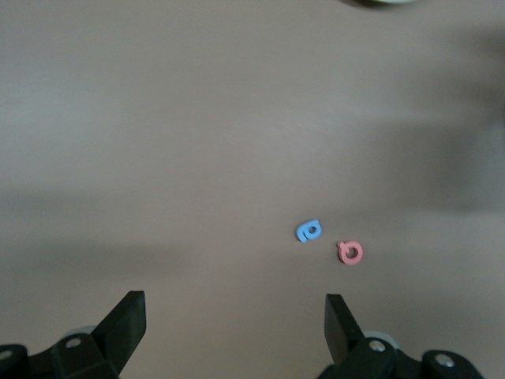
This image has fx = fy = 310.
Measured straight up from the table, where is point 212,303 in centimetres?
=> 0.0
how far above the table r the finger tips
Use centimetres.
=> 23.8
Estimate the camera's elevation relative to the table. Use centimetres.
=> 39.6
